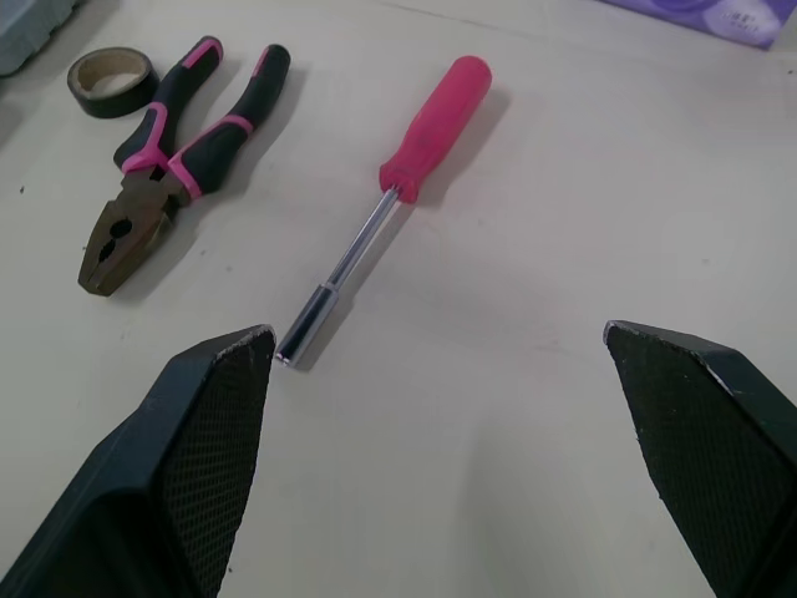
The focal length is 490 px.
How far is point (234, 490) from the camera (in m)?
0.08
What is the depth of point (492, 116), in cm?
22.8
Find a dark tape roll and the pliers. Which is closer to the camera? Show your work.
Dark tape roll: pixel (103, 62), depth ≈ 25.1 cm
Pliers: pixel (162, 181), depth ≈ 19.9 cm
Depths: 19.9 < 25.1
Closer to the camera: pliers
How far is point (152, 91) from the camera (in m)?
0.24
